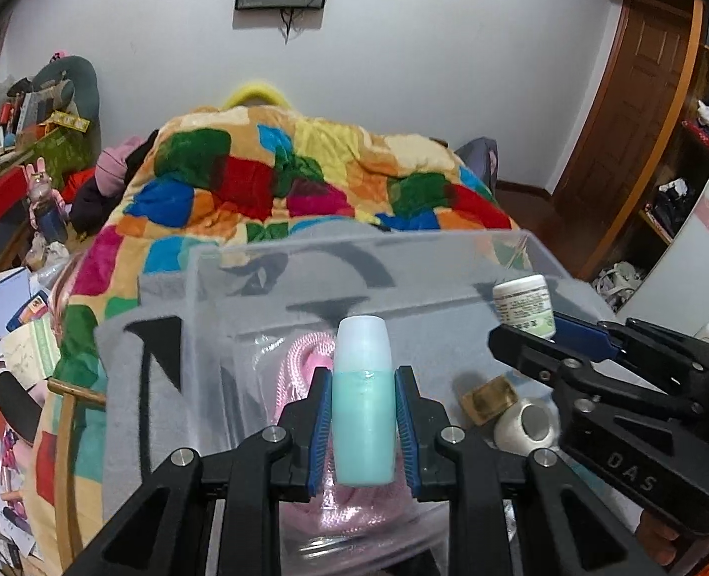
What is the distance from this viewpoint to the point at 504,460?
66 mm

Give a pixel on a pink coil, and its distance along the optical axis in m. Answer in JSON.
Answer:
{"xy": [295, 371], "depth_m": 0.157}

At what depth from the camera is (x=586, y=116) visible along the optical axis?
4.827ft

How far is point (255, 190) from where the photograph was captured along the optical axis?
57.3cm

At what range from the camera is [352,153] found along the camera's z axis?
713 mm

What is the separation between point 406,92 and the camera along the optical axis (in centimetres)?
138.9

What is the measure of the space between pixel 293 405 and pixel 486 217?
64.2 cm

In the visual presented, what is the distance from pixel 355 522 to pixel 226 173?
58.8cm

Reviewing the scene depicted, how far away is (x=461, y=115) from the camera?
1.53m

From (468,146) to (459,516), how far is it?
6.094 feet

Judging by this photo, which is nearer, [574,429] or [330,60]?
[574,429]

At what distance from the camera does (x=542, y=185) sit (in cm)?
203.9

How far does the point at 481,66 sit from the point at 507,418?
1.84 meters

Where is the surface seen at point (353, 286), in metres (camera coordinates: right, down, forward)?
(-0.001, -0.001, 0.210)

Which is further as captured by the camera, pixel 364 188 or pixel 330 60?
pixel 330 60

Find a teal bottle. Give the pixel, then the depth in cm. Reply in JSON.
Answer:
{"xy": [363, 401], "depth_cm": 10.6}

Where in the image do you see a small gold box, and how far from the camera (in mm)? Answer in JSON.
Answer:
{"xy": [490, 399], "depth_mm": 180}

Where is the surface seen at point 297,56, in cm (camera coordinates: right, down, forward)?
(-28.2, -110.2, 113.9)

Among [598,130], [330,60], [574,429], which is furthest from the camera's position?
[598,130]

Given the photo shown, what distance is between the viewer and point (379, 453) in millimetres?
98

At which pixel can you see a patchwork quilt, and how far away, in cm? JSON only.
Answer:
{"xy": [290, 186], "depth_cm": 62.3}

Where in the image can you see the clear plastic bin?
(205, 296)
